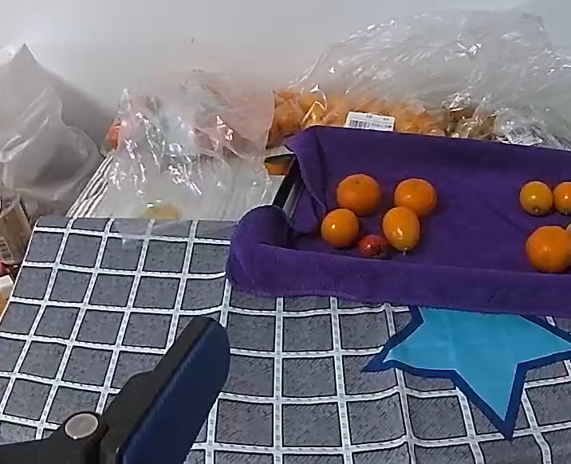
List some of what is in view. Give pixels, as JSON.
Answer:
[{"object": "purple towel", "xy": [462, 265]}]

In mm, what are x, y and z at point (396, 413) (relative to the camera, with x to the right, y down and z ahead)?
(66, 117, 294)

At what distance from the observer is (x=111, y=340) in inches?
14.32

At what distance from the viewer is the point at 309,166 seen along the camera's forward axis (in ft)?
1.588

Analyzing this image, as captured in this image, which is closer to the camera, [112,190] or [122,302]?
[122,302]

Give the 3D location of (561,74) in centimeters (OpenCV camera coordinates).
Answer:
(32.0, -18.7, 49.4)

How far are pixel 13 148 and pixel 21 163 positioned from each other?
0.071ft

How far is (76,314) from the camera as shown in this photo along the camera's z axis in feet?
1.256

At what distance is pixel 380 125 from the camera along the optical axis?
531 millimetres

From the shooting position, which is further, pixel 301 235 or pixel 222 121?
pixel 222 121

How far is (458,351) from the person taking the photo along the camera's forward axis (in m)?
0.331

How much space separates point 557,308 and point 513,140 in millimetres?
233

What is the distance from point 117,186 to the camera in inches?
18.49

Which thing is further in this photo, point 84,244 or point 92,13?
point 92,13

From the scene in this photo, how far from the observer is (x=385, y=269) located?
0.355 m

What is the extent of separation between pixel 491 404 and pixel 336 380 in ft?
0.345

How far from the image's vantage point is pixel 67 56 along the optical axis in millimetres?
662

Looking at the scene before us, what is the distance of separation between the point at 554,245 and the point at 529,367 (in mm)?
107
